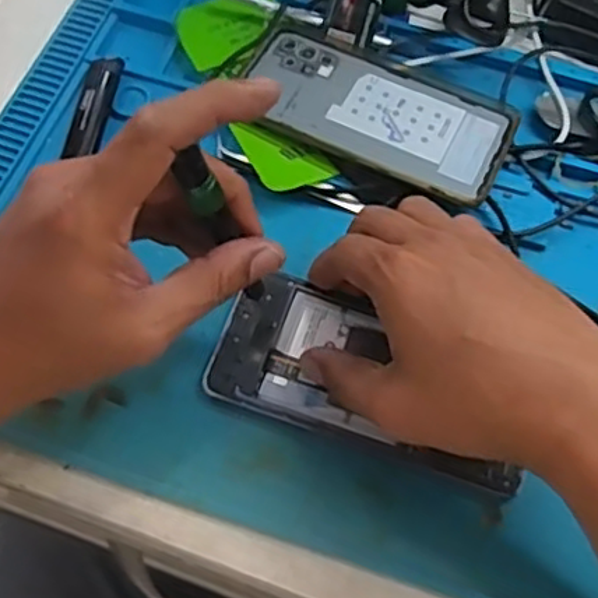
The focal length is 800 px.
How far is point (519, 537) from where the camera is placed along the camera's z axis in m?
0.379

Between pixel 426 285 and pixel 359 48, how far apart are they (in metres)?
0.220

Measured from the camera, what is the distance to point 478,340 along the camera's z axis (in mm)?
311

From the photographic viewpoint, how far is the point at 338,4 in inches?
19.06

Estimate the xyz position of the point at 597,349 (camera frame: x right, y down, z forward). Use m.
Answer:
(0.115, 0.019, 0.311)

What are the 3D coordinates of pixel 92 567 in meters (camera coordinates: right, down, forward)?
(-0.140, 0.180, 0.564)

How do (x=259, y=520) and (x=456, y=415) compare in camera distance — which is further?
(x=259, y=520)

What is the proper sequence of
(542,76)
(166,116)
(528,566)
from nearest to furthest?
(166,116) → (528,566) → (542,76)

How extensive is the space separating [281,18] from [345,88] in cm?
6.9

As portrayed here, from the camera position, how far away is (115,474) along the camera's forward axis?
391mm

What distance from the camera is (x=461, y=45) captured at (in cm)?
49.2

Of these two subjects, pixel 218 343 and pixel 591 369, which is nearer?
pixel 591 369

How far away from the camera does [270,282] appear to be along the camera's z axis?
0.420 m

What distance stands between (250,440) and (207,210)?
0.124 meters

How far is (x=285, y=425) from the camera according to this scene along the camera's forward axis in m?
0.394

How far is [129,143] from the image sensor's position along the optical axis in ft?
0.918

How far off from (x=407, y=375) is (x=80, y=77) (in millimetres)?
289

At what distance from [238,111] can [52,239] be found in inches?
3.25

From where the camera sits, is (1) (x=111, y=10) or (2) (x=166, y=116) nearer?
(2) (x=166, y=116)

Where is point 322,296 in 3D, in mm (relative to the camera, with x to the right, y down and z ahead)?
(12, -2, 420)

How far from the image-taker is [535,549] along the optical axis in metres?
0.377

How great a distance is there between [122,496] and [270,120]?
0.217 m

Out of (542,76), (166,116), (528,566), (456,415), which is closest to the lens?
(166,116)
